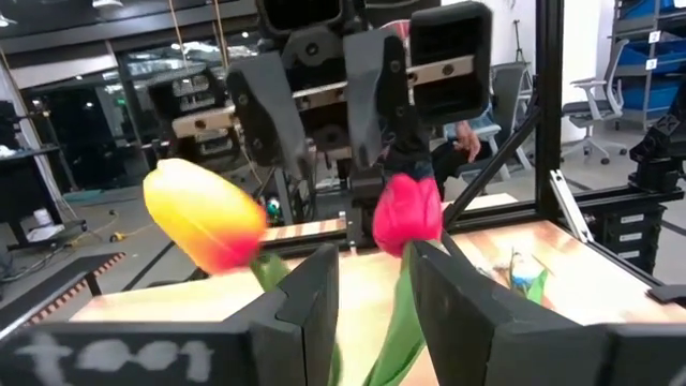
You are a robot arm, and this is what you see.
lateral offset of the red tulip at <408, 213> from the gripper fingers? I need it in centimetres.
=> 2.1 right
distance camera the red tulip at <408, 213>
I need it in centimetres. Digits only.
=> 17.0
